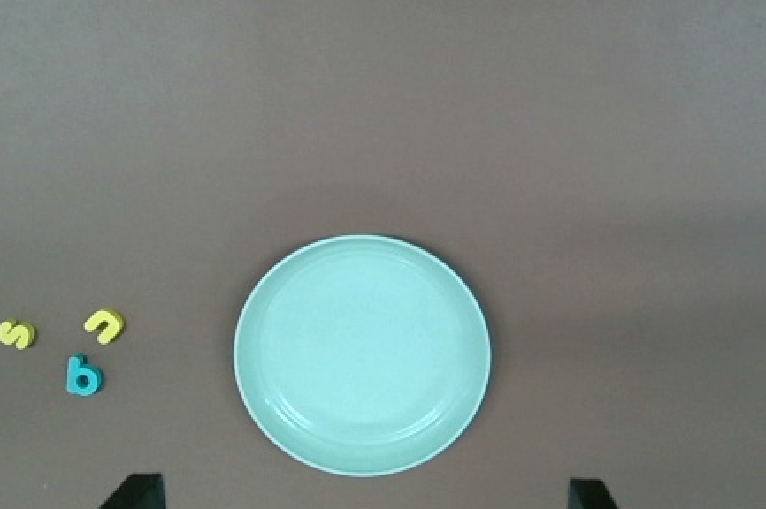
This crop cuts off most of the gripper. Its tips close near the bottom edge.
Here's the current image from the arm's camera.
the green plate seen at (360, 354) forward offset from fingertips along the approach axis	38.1 cm
left or right from the gripper to the green plate seen at (360, 354)	Left
